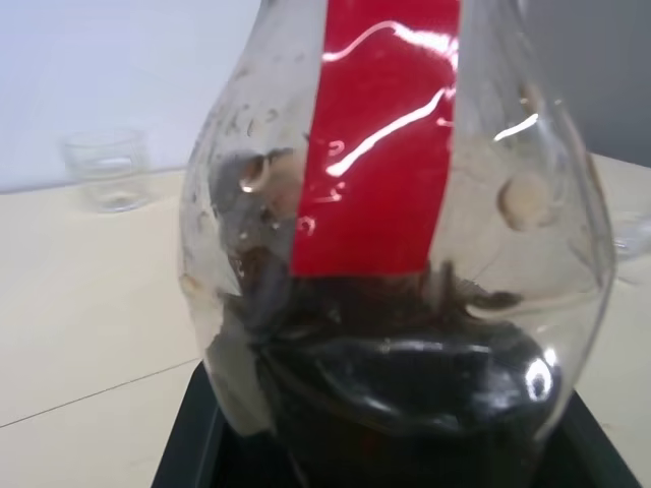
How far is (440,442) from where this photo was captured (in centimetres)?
6.5

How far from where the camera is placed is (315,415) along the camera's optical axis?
6.4 cm

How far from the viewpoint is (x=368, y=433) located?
6.4 centimetres

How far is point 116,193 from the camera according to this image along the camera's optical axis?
46.3cm

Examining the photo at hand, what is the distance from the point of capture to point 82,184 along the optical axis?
453mm

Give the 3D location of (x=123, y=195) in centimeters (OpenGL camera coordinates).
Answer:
(-23.6, 5.8, -46.6)

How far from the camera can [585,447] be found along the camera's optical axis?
6.5cm

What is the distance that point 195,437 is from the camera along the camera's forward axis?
62 mm

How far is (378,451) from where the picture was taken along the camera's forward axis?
64 millimetres

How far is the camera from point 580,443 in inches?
2.59
